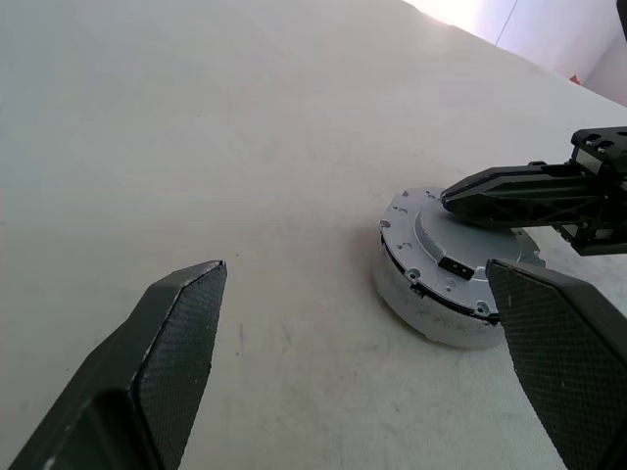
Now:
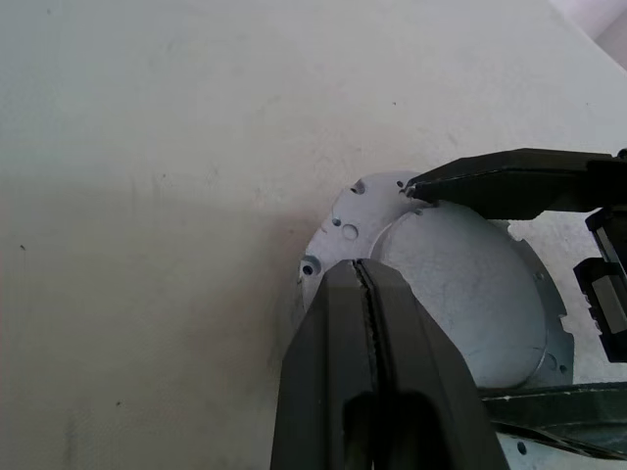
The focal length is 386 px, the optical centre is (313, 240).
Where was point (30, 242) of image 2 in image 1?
[184, 253]
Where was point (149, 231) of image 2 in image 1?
[254, 240]
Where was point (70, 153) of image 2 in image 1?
[195, 199]
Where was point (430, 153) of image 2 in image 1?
[439, 170]
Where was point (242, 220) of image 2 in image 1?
[312, 229]
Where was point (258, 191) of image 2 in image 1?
[319, 209]
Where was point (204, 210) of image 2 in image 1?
[285, 224]
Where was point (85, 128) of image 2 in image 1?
[200, 184]
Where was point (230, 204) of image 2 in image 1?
[302, 219]
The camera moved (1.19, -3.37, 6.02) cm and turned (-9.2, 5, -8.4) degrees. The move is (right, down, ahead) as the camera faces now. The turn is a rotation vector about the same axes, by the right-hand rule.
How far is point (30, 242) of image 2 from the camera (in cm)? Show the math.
In image 1: (184, 253)
Lens distortion: small
Without the rotation = (184, 253) rotated by (9.2, -5, 8.4) degrees = (148, 168)
Parallax in x = 148 - 30 = 118 px
Pixels from centre = 148 - 313 = -165 px
Depth = (focal length · move right - pixels from centre · move ahead) / parallax = (386 · 1.19 - (-165) · 6.02) / 118 = (459.34 - (-993.3)) / 118 = 1452.64 / 118 = 12.3 cm
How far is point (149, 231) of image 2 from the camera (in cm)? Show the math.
In image 1: (254, 240)
Lens distortion: small
Without the rotation = (254, 240) rotated by (9.2, -5, 8.4) degrees = (223, 166)
Parallax in x = 223 - 149 = 74 px
Pixels from centre = 223 - 313 = -90 px
Depth = (focal length · move right - pixels from centre · move ahead) / parallax = (386 · 1.19 - (-90) · 6.02) / 74 = (459.34 - (-541.8)) / 74 = 1001.14 / 74 = 13.5 cm
